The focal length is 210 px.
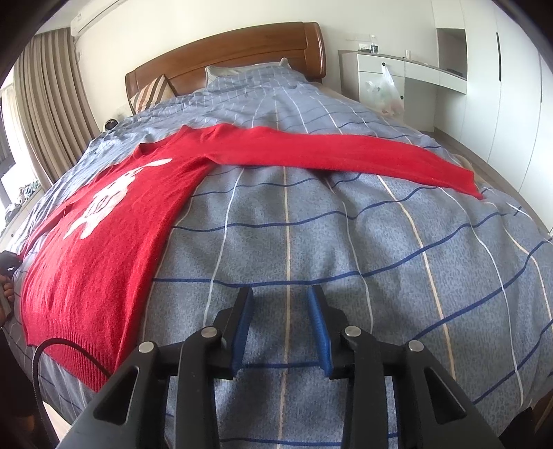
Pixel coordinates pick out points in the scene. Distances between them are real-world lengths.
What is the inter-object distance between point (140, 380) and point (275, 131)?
1.119 feet

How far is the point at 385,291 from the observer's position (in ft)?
0.365

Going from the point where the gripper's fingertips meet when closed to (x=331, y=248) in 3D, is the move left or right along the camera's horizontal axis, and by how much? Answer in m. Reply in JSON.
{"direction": "right", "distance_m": 0.034}

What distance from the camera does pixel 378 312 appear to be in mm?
104

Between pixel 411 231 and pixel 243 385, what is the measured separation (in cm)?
14.1

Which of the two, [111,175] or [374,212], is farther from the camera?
[111,175]

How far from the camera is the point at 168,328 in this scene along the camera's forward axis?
4.29 inches

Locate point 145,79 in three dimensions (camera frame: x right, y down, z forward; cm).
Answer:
(-121.4, -143.5, 123.7)

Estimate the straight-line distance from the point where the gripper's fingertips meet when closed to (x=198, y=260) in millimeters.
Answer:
64

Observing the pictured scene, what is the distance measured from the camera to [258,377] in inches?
3.57

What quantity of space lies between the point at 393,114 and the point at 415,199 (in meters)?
1.652

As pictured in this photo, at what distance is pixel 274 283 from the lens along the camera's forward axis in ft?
0.413

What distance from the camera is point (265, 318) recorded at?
0.111 meters

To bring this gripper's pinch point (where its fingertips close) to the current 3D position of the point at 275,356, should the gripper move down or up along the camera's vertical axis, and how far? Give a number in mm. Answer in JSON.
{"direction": "down", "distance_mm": 25}

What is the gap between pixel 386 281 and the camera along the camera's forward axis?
4.54 inches

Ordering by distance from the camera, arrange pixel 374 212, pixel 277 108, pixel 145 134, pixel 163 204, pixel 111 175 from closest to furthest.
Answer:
pixel 374 212 → pixel 163 204 → pixel 111 175 → pixel 277 108 → pixel 145 134

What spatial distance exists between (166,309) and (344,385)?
114mm

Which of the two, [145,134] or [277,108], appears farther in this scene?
[145,134]

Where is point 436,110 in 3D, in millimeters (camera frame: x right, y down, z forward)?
(1760, -1416, 1562)

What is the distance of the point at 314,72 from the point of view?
1341 mm

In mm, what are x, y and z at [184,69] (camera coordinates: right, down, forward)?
(-804, -1426, 1245)

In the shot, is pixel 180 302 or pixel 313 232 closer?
pixel 180 302

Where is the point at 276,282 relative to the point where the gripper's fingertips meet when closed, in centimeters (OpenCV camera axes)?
(-0.3, -0.9, -0.3)

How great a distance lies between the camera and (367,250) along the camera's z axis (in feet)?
0.438

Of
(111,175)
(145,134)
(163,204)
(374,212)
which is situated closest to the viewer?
(374,212)

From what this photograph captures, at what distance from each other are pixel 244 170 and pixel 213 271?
140mm

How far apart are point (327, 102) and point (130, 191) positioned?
401 millimetres
